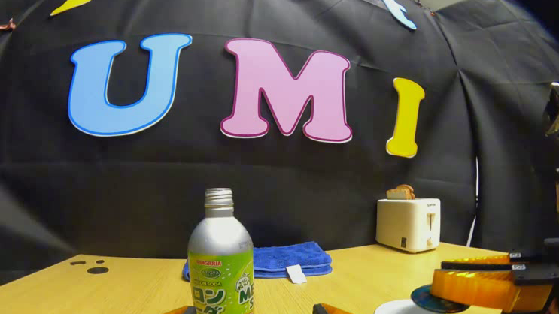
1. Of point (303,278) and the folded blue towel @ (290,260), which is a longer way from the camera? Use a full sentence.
Between the folded blue towel @ (290,260) and point (303,278), the one that lies farther from the camera is the folded blue towel @ (290,260).
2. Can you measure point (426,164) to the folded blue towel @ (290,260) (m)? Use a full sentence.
The real-world distance between point (426,164) and the folded blue towel @ (290,260) is approximately 0.608 metres.
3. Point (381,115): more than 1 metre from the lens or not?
No
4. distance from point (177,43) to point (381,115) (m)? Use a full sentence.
Taking depth into account, point (177,43) and point (381,115) are 0.637 metres apart.
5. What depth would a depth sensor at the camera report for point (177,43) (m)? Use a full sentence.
From the lens, point (177,43) is about 0.537 metres away.
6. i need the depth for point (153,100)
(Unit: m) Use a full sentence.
Relative to the camera, point (153,100) sits at a depth of 0.509 metres.
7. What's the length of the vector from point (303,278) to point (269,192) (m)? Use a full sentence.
The estimated distance from point (269,192) to point (303,278) is 0.259 metres.
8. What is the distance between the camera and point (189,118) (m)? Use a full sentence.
The depth at point (189,118) is 0.542 metres.
